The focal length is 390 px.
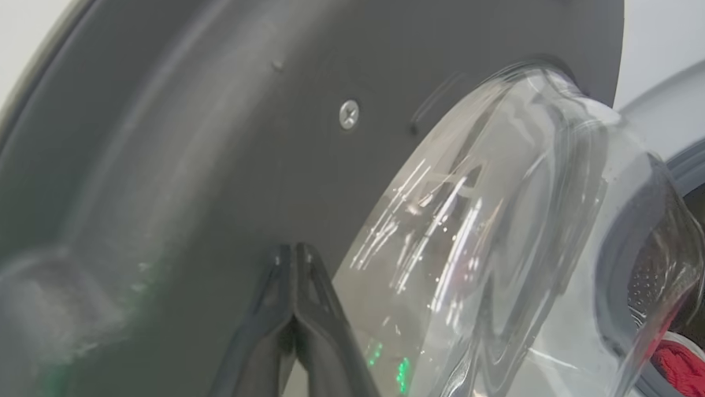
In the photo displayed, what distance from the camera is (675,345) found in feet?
1.454

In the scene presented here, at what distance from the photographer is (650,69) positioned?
0.374m

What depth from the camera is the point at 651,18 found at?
0.365 meters

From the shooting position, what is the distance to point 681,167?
38.8 cm

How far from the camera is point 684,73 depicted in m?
0.373

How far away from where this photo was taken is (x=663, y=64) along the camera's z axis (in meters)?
0.369

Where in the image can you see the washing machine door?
(198, 114)

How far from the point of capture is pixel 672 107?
1.254 ft
